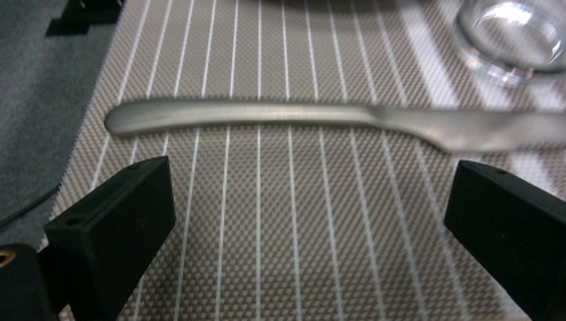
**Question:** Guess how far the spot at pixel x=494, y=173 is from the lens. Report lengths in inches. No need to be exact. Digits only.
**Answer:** 3

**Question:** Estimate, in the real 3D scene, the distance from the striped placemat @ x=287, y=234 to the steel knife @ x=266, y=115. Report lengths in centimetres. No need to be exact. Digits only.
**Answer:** 5

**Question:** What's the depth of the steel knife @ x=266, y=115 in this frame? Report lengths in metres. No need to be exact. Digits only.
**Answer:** 0.12

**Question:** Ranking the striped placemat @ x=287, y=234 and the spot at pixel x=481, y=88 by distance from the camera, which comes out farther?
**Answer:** spot at pixel x=481, y=88

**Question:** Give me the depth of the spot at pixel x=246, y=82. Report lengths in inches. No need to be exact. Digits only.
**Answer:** 5

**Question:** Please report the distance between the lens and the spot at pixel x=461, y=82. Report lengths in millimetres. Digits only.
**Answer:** 131

